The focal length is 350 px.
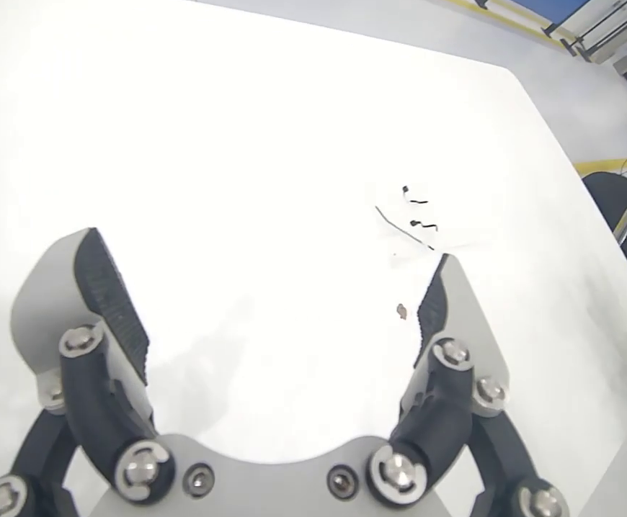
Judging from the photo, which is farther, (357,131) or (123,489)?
(357,131)

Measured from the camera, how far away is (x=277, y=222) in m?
0.274

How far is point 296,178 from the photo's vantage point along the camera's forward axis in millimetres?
302

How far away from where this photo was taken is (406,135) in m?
0.420

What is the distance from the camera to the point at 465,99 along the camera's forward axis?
540mm

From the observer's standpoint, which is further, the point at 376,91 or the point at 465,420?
the point at 376,91

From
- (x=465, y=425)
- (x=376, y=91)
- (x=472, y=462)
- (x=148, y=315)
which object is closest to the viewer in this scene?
(x=465, y=425)

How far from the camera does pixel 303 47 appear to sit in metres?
0.374

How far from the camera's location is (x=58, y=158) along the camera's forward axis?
195 mm

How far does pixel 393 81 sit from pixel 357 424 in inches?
16.00

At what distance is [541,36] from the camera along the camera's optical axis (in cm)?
338.9

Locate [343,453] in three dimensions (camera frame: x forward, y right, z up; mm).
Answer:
(64, 5, -35)

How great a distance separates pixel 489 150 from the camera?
1.689 ft

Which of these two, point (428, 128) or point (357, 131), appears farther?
point (428, 128)

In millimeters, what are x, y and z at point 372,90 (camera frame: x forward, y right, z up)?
(416, 72, 204)

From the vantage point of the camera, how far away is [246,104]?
29.9 centimetres

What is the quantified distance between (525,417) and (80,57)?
492mm

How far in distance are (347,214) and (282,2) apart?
1.616m

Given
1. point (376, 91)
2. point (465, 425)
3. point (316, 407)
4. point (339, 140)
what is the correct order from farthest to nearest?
1. point (376, 91)
2. point (339, 140)
3. point (316, 407)
4. point (465, 425)

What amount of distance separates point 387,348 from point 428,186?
0.205 metres

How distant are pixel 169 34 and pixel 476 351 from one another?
332 millimetres

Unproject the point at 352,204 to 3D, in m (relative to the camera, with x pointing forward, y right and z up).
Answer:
(0.328, 0.037, 0.051)

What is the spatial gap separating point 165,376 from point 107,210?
110 millimetres
